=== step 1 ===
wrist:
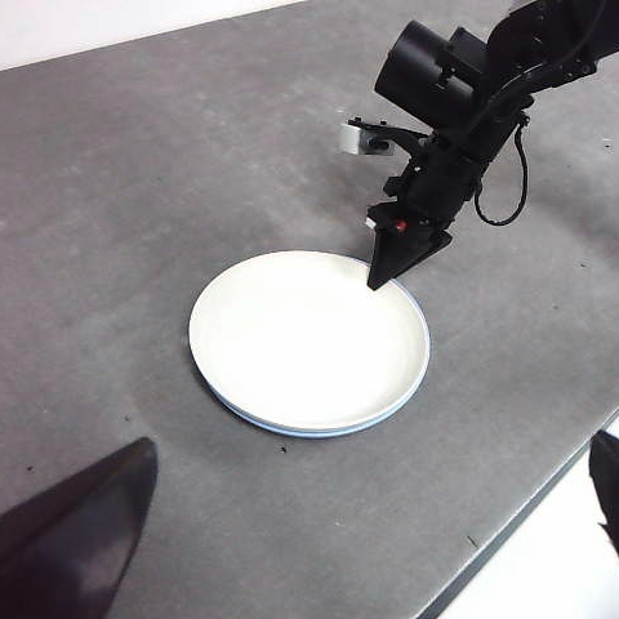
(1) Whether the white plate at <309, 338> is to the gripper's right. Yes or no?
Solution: no
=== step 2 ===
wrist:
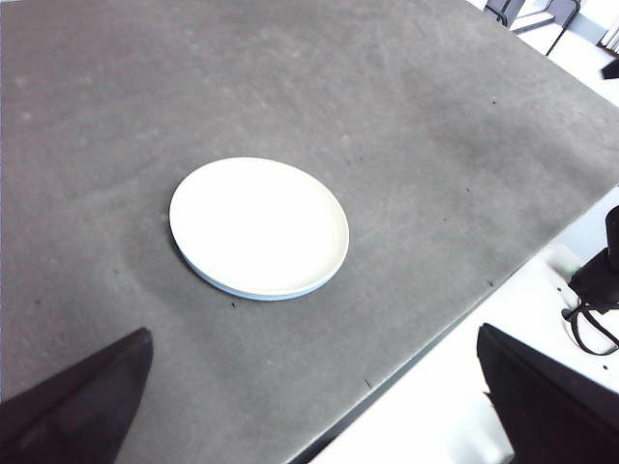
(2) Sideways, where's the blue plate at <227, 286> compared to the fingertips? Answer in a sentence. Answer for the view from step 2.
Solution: Measured left/right from the fingertips, the blue plate at <227, 286> sits 9.4 centimetres to the left.
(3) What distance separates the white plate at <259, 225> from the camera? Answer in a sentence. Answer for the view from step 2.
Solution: The depth of the white plate at <259, 225> is 52.0 centimetres.
